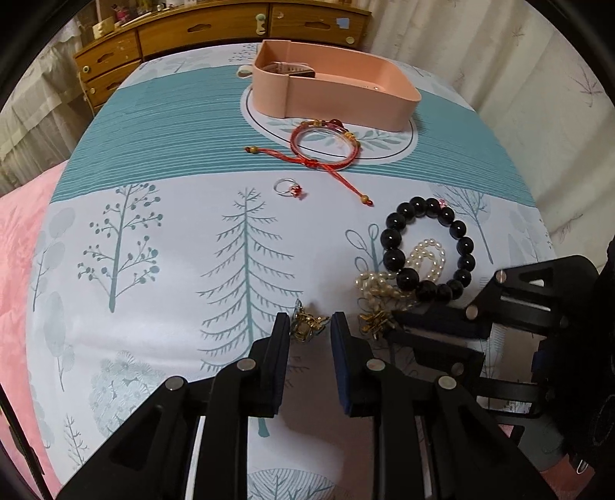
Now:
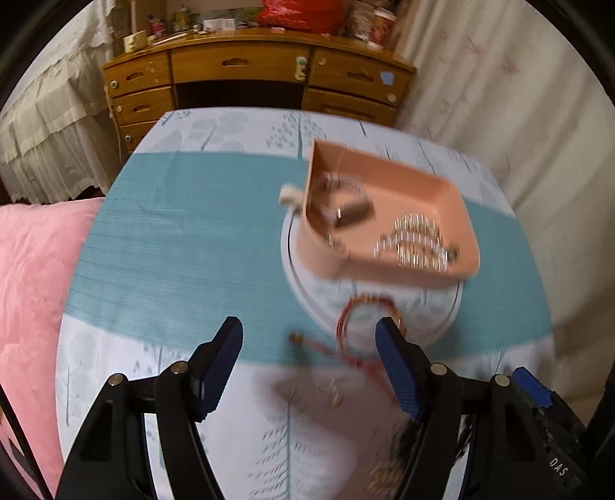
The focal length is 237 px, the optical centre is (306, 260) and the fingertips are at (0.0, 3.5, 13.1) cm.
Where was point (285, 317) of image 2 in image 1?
[241, 139]
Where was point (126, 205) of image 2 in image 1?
[111, 116]
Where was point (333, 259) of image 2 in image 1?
[277, 84]
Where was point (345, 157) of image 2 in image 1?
[292, 48]
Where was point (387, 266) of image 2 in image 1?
[328, 85]
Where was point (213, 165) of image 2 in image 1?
[184, 77]
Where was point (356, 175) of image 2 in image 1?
[304, 63]
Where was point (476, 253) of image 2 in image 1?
[417, 94]
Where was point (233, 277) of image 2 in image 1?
[198, 126]
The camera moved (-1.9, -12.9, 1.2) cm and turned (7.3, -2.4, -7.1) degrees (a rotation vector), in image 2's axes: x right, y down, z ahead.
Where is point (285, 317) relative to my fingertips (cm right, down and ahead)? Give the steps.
In image 1: (241, 139)
Lens distortion: too large to triangulate
Estimated depth ≈ 18.1 cm
Right of the camera = (x − centre x) × depth / focal length = (285 − 306) × 18.1 / 237 = -1.6 cm
Down from the camera = (y − centre y) × depth / focal length = (317 − 260) × 18.1 / 237 = 4.4 cm
Offset = (right, down, depth) − fingertips = (-1.6, 4.4, 18.1) − (0.0, 3.5, 13.1) = (-1.6, 0.9, 5.0) cm
Between the fingers? no
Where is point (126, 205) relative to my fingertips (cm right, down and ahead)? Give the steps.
In image 1: (111, 116)
Lens distortion: too large to triangulate
Estimated depth ≈ 20.6 cm
Right of the camera ≈ -20.3 cm
Down from the camera ≈ -6.2 cm
Offset = (right, down, depth) − fingertips = (-20.3, -6.2, 20.6) − (0.0, 3.5, 13.1) = (-20.3, -9.7, 7.5) cm
Between the fingers? no
